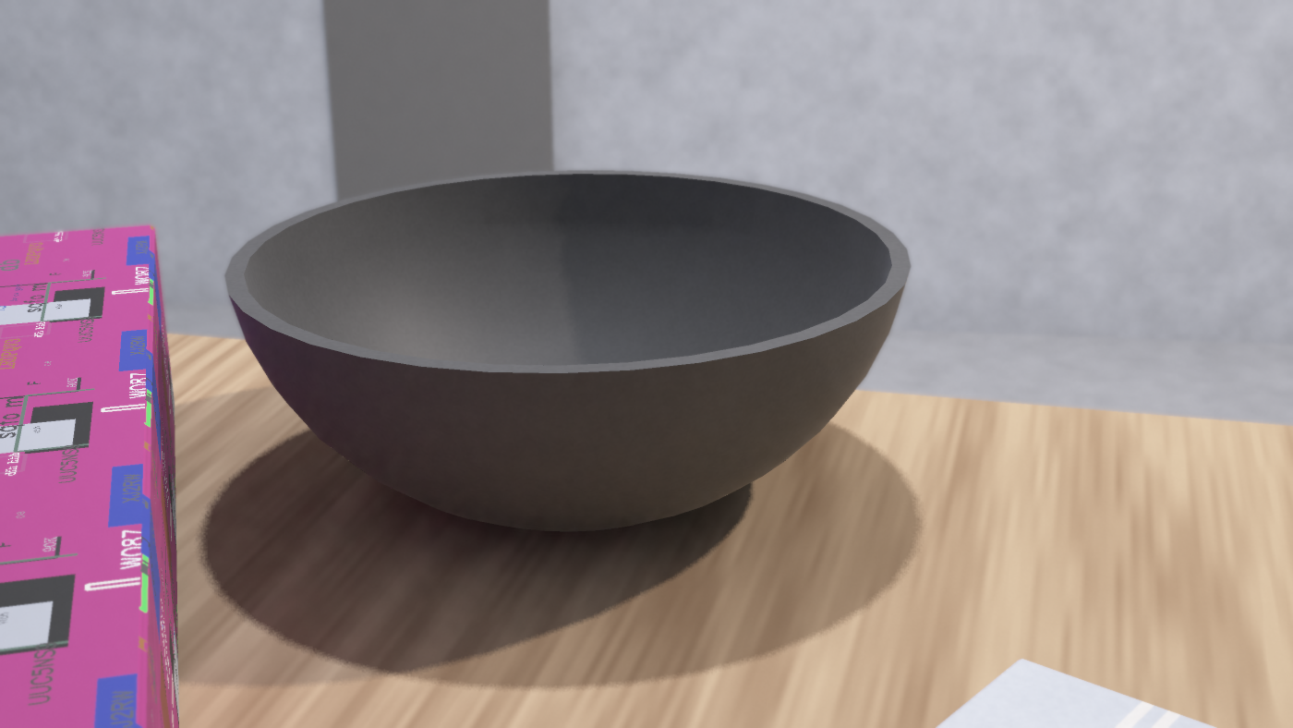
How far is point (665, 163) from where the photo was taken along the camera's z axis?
8.655 feet

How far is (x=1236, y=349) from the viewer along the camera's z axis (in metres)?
2.584

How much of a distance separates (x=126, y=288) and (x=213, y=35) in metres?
2.504

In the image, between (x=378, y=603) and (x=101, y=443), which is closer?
(x=101, y=443)

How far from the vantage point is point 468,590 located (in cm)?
25.7

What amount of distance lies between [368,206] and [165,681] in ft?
0.438

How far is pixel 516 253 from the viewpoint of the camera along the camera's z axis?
331 millimetres

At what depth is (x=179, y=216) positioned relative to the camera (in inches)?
109.36

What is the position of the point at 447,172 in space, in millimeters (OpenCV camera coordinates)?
(-303, -292, 2658)

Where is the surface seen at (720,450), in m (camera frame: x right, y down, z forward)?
(0.011, 0.012, 0.249)

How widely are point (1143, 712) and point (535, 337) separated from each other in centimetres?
18.3

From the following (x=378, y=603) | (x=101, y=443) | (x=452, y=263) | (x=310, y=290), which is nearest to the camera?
(x=101, y=443)

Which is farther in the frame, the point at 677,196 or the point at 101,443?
the point at 677,196

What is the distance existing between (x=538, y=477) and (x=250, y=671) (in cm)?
4.7

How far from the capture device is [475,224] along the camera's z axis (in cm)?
32.9

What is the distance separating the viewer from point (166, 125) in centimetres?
272.7

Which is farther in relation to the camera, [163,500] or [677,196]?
[677,196]

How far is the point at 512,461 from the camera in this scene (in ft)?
0.798

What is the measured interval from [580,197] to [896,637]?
0.124 metres

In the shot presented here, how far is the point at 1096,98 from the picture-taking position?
2.517 metres

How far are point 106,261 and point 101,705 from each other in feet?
0.476

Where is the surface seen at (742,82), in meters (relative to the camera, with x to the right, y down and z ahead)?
(0.141, -0.416, 2.579)

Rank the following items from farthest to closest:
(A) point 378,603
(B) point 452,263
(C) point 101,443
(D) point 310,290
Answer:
(B) point 452,263 → (D) point 310,290 → (A) point 378,603 → (C) point 101,443
